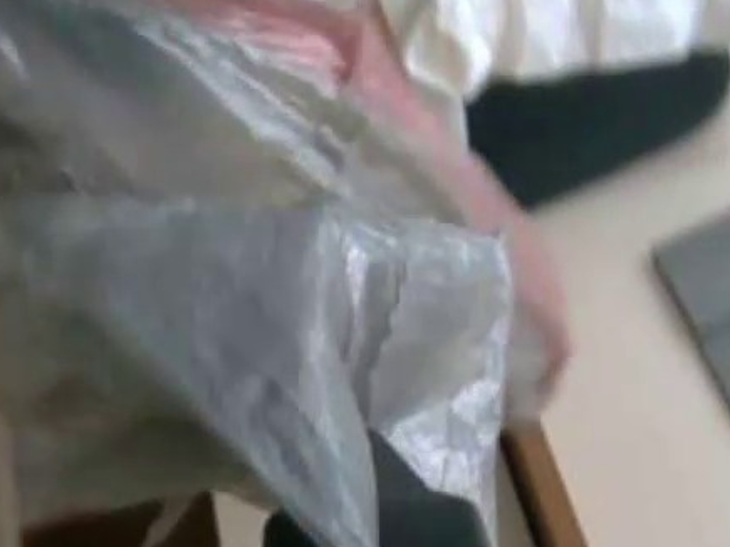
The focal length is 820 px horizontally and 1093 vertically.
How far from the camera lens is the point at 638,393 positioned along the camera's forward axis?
2.576 feet

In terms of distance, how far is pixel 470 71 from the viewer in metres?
0.735

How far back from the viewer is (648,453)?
2.470 feet

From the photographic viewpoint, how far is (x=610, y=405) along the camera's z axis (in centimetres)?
78.5

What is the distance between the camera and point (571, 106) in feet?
2.874

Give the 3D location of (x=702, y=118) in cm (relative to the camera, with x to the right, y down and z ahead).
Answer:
(35.6, -12.1, 91.2)

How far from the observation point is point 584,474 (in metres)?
0.752

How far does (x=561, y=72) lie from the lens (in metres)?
0.863

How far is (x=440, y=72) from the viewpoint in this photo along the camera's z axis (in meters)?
0.723

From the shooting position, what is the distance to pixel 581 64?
84.4 centimetres
